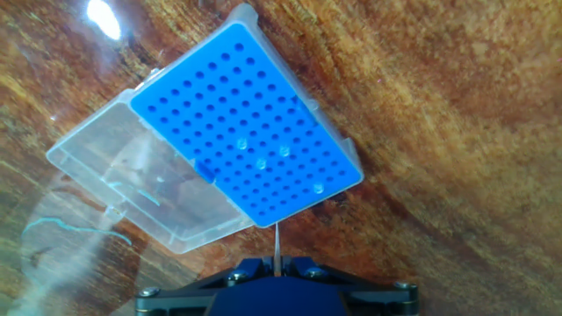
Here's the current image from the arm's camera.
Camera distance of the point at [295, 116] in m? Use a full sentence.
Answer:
The z-distance from the camera to the point at [295, 116] is 0.221 meters.
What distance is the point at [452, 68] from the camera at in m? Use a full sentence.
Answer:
Judging by eye, the point at [452, 68] is 0.236 meters from the camera.
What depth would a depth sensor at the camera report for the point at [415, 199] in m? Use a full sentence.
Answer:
The distance between the lens and the point at [415, 199] is 0.299 meters.
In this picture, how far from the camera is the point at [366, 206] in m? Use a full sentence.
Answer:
The camera's distance to the point at [366, 206] comes out to 0.305 meters.
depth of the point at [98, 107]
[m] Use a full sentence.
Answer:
The z-distance from the camera to the point at [98, 107] is 0.261 meters.
